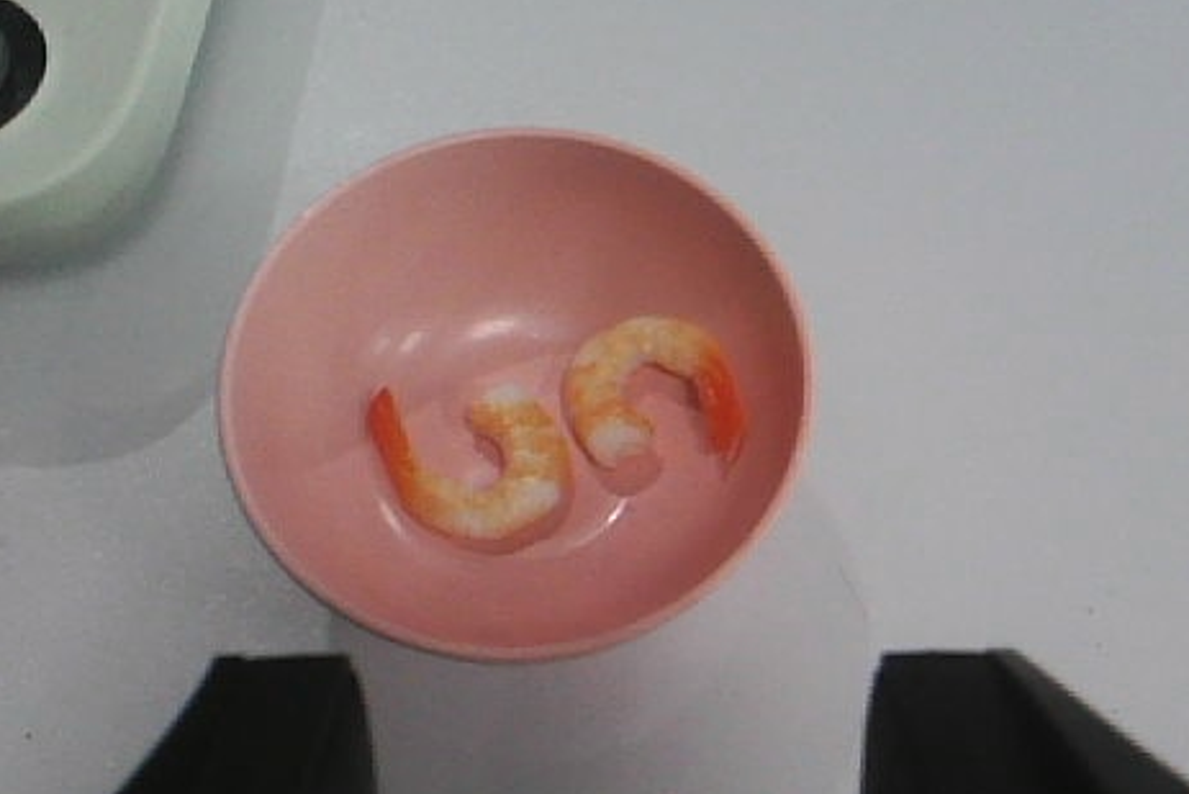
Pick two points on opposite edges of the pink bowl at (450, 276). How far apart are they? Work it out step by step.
Actual span ≈ 13.1 cm
Edge pixels: (222, 395), (807, 395)
Span in the image = 807 - 222 = 585 px
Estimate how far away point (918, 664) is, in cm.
11.5
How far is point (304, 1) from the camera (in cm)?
40.6
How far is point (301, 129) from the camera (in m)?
0.385
